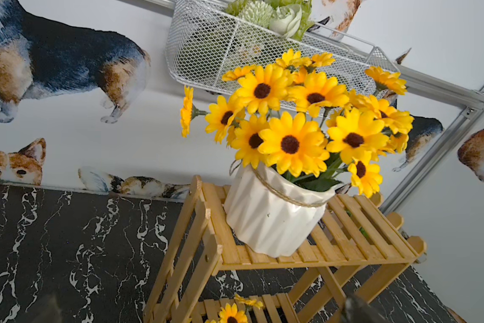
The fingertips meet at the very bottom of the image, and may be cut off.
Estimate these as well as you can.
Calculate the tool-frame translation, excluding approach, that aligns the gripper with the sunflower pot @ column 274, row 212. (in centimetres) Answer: The gripper should go 6 cm to the right and 8 cm down.
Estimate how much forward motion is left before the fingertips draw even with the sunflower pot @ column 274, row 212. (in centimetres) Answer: Around 14 cm forward.
